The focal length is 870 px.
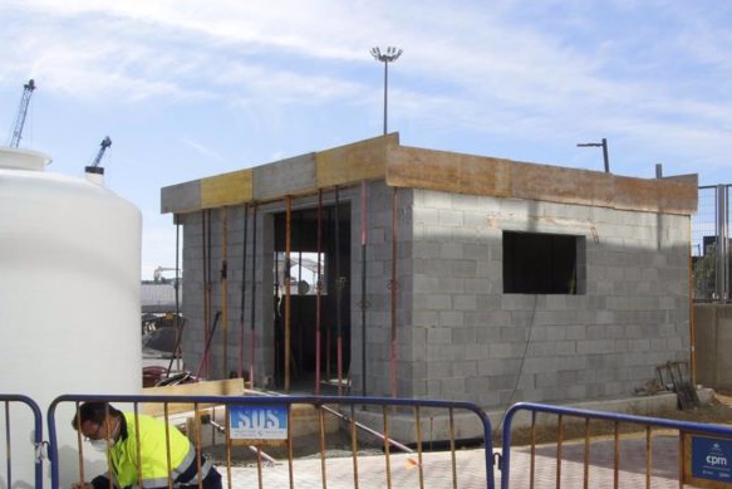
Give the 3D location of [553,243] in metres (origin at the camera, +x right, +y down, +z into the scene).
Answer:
(3.42, -0.02, 15.66)

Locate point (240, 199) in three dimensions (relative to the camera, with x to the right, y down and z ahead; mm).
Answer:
(-1920, -691, 13860)

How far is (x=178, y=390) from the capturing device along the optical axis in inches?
435

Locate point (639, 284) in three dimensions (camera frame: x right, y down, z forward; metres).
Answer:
(4.48, 0.65, 13.85)

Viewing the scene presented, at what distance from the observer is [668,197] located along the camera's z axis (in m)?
14.3

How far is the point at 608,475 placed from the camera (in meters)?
8.56

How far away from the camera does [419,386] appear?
36.6ft

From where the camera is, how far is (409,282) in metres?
11.2

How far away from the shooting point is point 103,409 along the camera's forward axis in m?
5.27

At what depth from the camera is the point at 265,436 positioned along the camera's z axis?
5.17m

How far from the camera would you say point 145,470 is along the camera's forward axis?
5395 millimetres

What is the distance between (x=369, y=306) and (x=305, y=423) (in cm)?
176

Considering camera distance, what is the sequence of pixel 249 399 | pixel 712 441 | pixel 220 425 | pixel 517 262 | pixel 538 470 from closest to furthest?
pixel 712 441 < pixel 249 399 < pixel 538 470 < pixel 220 425 < pixel 517 262

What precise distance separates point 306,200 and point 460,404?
336 inches

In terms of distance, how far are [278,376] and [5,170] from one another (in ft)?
30.5

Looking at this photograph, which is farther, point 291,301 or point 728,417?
point 291,301

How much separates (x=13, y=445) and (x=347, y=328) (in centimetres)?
1069

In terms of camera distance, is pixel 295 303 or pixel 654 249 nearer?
pixel 654 249

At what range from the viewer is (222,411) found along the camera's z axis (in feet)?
37.8

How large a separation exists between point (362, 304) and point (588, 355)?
3790 millimetres

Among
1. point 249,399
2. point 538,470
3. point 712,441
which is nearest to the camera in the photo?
point 712,441

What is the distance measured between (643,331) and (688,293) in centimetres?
139

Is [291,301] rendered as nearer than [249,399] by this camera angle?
No
